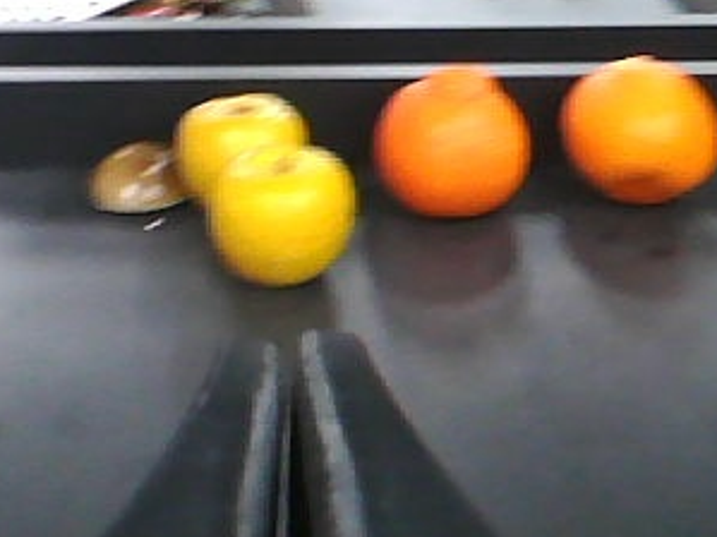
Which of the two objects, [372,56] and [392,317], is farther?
[372,56]

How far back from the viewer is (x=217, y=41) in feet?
2.94

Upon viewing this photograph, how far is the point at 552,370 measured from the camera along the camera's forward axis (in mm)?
642

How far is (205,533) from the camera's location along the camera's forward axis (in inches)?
3.32

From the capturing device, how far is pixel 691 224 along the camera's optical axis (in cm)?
79.4

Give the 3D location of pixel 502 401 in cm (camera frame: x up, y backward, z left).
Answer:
(-6.5, -61.5, -7.1)

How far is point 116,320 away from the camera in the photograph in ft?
2.17

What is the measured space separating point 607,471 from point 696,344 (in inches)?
5.04

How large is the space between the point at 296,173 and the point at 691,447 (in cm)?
24.9

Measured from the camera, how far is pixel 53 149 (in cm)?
81.4

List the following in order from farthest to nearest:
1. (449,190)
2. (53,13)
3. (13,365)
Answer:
(53,13), (449,190), (13,365)

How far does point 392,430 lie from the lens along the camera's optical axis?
10.0 centimetres

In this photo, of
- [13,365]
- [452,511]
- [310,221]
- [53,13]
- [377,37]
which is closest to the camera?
[452,511]

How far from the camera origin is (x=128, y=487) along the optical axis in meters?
0.54

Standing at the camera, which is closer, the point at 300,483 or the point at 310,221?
the point at 300,483

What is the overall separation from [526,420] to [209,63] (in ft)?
1.39

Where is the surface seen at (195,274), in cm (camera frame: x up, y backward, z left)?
(-0.4, -70.9, 9.7)

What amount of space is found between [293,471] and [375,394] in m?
0.01

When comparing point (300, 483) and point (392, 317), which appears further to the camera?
point (392, 317)

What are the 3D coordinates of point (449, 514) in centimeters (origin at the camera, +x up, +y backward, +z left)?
(-1.7, -8.9, -0.6)

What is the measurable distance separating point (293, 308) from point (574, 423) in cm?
16.9

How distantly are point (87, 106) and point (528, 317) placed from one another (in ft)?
1.09

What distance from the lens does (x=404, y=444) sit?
9.7 cm
